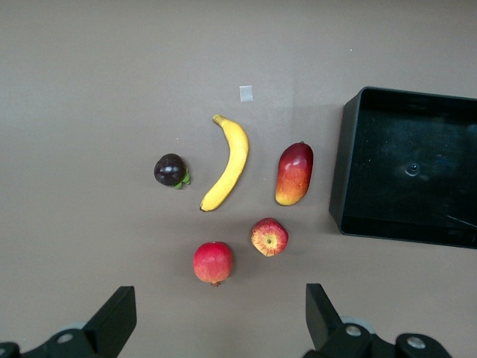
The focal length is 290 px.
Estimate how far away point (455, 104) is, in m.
0.44
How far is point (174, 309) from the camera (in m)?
0.62
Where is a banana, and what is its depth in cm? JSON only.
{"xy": [237, 158], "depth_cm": 54.3}
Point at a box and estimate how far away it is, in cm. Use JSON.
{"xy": [406, 172], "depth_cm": 56.2}
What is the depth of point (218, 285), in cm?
61.0
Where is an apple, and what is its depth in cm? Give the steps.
Pixel: (268, 237)
Opposite edges: (255, 223), (282, 250)
Span in the image = √((282 - 255)² + (250 - 223)²) = 38 px
Physical span ≈ 7.0 cm
Depth = focal length · physical span / span in the image = 290 · 7.0 / 38 = 53.4 cm
